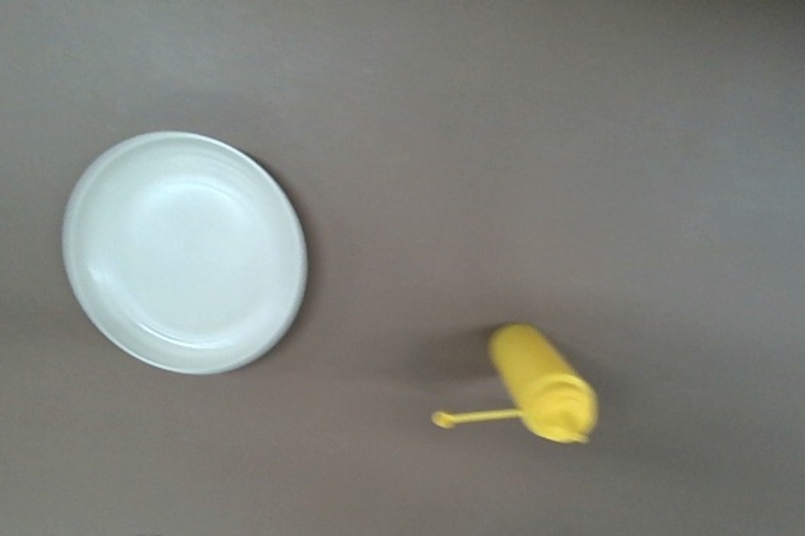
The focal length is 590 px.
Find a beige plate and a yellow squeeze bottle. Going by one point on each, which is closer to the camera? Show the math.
Beige plate: pixel (183, 252), depth ≈ 50.2 cm
Yellow squeeze bottle: pixel (542, 382), depth ≈ 39.1 cm
Comparison: 39.1 < 50.2
Closer to the camera: yellow squeeze bottle
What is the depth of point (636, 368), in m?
0.53
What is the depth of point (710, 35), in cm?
45.3
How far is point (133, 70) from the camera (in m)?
0.47
